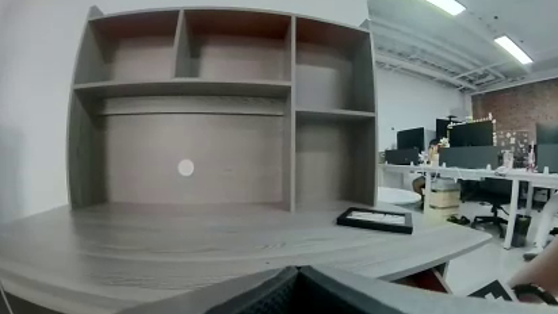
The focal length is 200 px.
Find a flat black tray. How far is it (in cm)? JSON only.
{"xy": [374, 218], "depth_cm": 41.9}
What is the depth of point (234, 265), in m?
0.250
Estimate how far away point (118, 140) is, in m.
0.525
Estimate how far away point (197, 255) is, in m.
0.270
